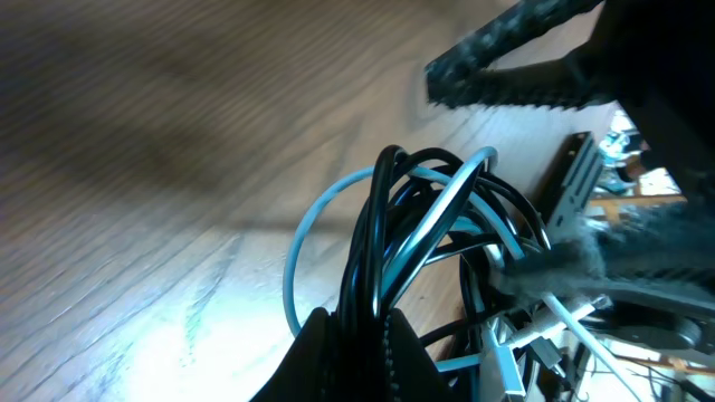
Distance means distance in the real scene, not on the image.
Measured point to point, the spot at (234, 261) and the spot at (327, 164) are 8.8 cm apart.
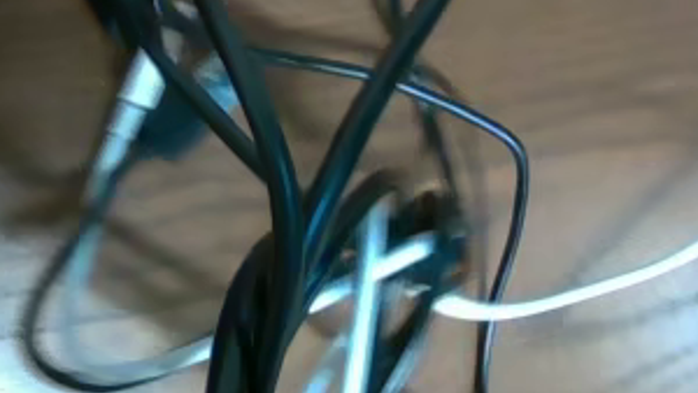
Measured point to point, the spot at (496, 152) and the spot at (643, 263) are 8.5 cm apart.
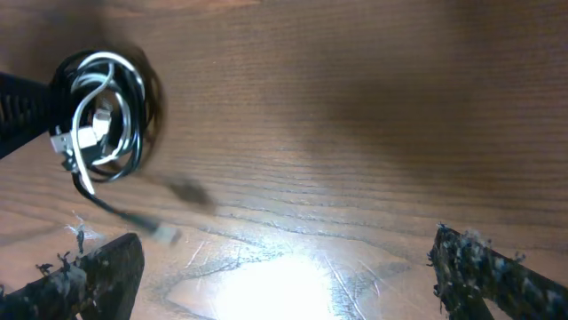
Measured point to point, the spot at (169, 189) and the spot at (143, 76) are 9.4 cm apart.
